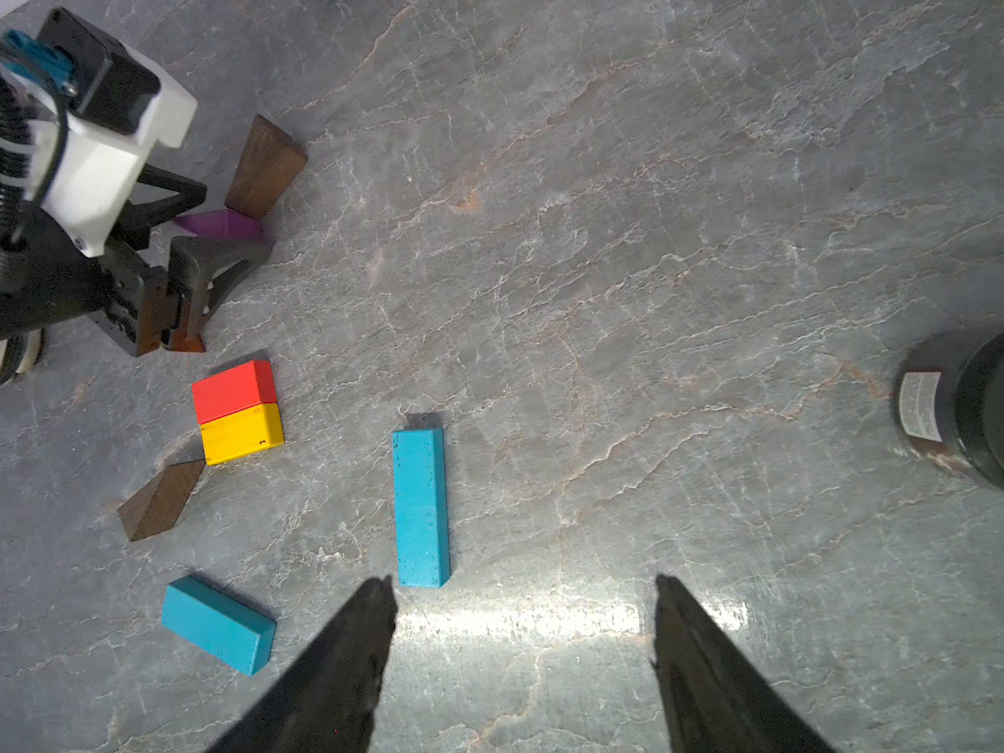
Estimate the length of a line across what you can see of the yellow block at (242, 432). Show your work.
True size ≈ 6.0 cm
Edges: (204, 445), (280, 421)
Size in pixels = √((280 - 204)² + (445 - 421)²) = 80 px
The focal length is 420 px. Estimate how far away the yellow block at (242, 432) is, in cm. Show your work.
Depth = focal length × true size / size in pixels = 420 × 6.0 / 80 = 31.5 cm
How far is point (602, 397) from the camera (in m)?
0.252
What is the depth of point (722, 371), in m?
0.236
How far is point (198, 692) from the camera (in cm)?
31.9
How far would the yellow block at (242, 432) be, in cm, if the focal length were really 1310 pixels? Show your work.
Depth = focal length × true size / size in pixels = 1310 × 6.0 / 80 = 98.2 cm
